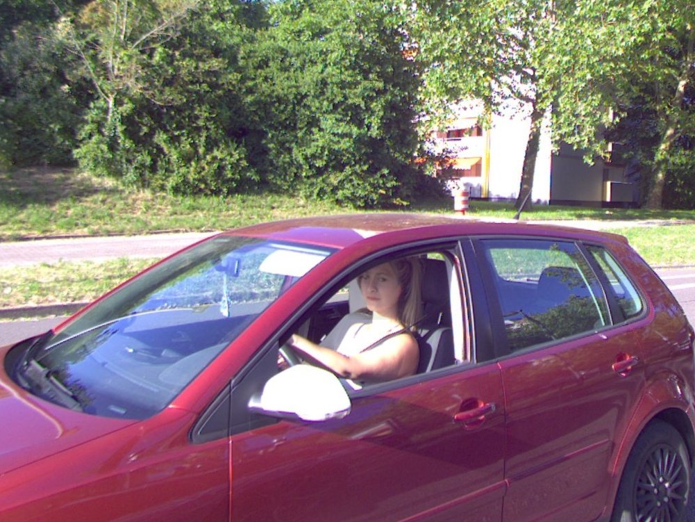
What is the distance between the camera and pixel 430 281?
410cm

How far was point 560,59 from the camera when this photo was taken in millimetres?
20457

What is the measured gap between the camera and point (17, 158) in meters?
19.4

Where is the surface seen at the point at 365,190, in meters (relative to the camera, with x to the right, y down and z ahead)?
(0.60, -2.19, 22.03)

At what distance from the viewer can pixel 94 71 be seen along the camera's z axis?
758 inches

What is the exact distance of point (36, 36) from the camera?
71.8 ft

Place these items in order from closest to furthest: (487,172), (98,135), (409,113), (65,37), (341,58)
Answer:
1. (98,135)
2. (65,37)
3. (341,58)
4. (409,113)
5. (487,172)

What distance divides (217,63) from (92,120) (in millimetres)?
3808

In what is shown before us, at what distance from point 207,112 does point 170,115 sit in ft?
3.62

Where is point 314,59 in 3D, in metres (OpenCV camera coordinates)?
(-1.10, -6.56, 23.04)

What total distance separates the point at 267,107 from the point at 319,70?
7.03 feet

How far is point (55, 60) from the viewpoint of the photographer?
20.4m

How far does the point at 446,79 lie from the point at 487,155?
2733 cm

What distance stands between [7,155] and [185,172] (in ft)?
14.9

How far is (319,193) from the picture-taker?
72.8 ft

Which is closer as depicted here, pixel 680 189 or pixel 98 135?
pixel 98 135

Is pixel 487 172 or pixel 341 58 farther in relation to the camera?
pixel 487 172

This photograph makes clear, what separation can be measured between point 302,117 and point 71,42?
23.2 feet

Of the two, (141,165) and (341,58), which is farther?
(341,58)

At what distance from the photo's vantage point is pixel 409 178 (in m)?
24.4

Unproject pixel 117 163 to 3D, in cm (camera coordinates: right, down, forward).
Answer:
(-632, -261, 1950)

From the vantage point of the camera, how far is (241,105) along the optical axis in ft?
71.6

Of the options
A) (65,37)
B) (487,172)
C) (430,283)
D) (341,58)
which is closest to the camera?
(430,283)
